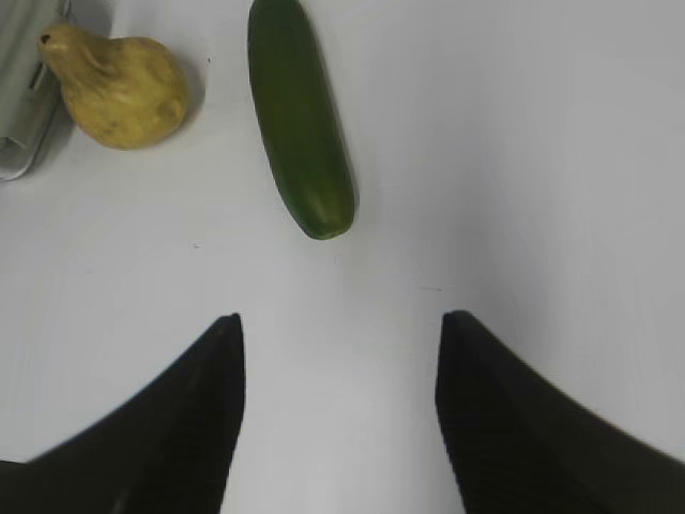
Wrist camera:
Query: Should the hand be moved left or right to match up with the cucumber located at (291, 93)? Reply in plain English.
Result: The cucumber located at (291, 93) is positioned to the gripper's left.
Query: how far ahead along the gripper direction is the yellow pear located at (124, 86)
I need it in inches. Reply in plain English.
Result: The yellow pear located at (124, 86) lies ahead of the gripper tips, along the gripper axis, by 8.9 in.
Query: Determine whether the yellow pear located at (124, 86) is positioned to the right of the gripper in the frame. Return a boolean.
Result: False
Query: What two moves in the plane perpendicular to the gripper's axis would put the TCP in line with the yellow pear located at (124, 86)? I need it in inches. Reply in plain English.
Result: Aligning the claw with the yellow pear located at (124, 86) in the end effector's frame takes 4.8 in to the left and 1.0 in up.
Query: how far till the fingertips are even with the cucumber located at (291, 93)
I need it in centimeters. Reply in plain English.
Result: The forward offset of the cucumber located at (291, 93) from the gripper's fingertips along the gripper's axis is 24.0 cm.
